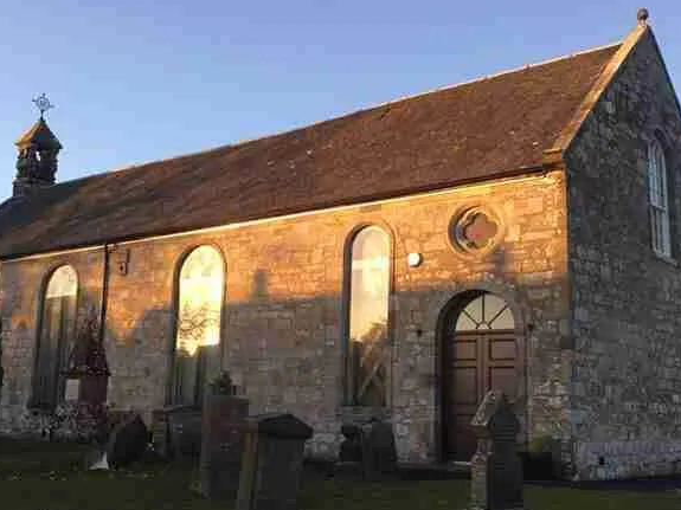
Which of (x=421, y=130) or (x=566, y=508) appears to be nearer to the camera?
(x=566, y=508)

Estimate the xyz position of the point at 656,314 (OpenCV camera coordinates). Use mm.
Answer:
(6628, 1240, 17217)

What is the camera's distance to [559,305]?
564 inches

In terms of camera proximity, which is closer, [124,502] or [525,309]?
[124,502]

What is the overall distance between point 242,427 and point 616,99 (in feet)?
35.4

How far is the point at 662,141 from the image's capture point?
18888mm

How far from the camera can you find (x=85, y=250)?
22.3m

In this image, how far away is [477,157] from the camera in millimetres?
16293

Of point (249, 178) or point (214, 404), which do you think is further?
point (249, 178)

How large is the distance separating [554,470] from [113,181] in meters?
19.5

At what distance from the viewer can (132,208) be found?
2354cm

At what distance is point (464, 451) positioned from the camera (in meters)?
15.4

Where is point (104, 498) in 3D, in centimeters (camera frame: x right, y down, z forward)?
(-304, 314, 1037)

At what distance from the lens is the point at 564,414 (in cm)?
1395

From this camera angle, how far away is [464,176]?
15.6m

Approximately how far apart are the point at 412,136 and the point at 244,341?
6.25 m

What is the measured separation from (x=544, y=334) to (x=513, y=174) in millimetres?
2983

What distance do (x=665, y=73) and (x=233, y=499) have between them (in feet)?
48.3

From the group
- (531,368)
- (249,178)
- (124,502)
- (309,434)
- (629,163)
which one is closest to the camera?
(309,434)

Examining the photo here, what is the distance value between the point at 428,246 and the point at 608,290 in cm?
350

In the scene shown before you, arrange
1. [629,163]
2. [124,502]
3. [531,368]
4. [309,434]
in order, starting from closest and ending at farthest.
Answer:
[309,434]
[124,502]
[531,368]
[629,163]

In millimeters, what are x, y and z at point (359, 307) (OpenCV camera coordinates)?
(395, 1095, 17065)

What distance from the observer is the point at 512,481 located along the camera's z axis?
8.37 metres
